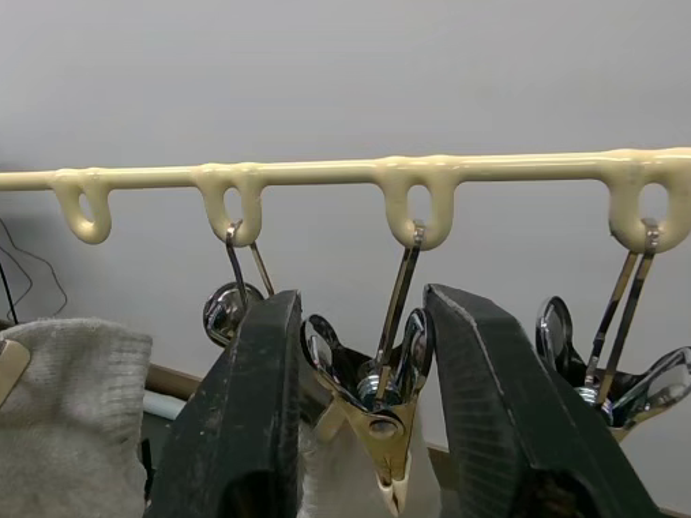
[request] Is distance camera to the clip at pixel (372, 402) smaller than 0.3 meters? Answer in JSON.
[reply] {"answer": true}
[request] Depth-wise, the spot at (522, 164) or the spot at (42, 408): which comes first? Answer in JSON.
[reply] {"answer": "spot at (522, 164)"}
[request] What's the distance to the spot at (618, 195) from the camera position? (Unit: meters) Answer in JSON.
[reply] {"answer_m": 0.085}
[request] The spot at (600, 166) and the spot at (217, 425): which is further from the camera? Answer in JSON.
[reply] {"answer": "spot at (600, 166)"}
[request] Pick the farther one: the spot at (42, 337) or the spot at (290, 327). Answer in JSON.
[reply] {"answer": "spot at (42, 337)"}
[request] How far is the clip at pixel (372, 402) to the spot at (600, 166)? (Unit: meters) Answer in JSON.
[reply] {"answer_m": 0.071}
